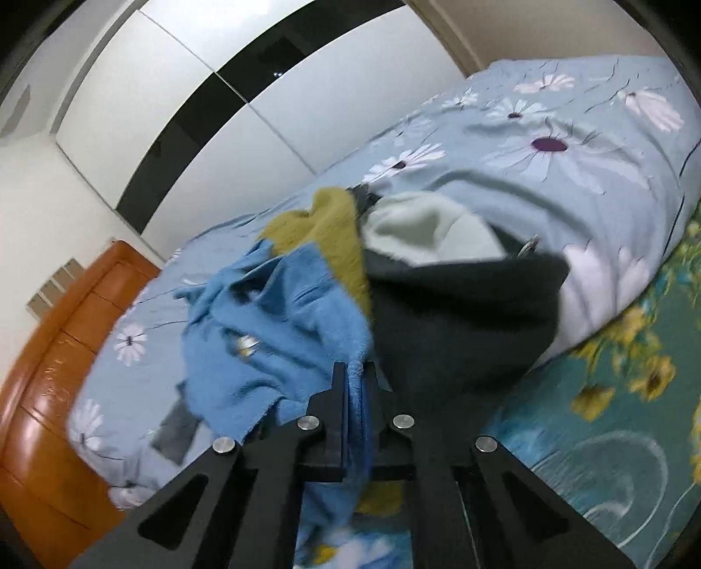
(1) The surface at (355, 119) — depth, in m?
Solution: 1.086 m
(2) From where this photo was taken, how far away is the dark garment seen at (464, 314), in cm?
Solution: 14.1 cm
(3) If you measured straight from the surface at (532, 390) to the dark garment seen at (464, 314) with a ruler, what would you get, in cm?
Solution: 9.6 cm
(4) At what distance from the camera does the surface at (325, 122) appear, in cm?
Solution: 108.2 cm
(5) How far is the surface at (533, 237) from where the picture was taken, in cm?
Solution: 18.0 cm
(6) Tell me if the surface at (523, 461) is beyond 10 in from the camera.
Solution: no
